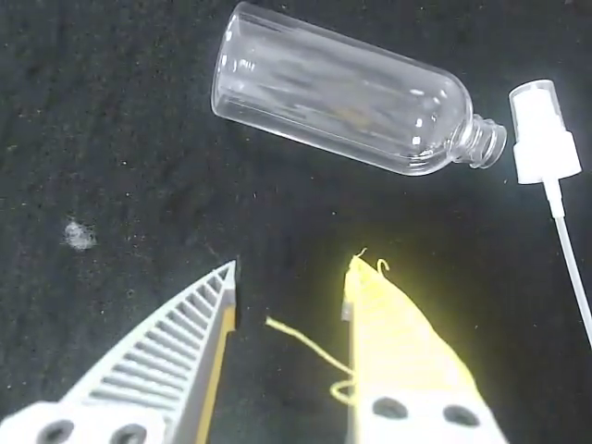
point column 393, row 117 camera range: 16 centimeters.
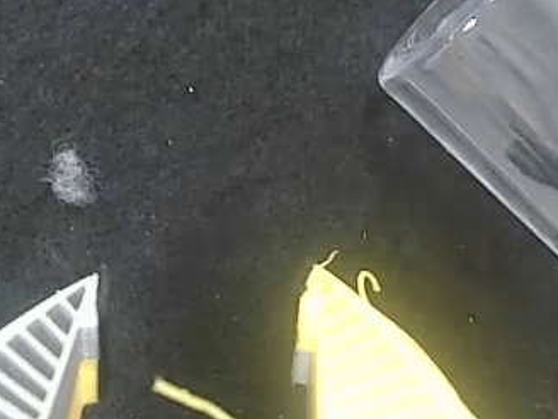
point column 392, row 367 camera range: 11 centimeters.
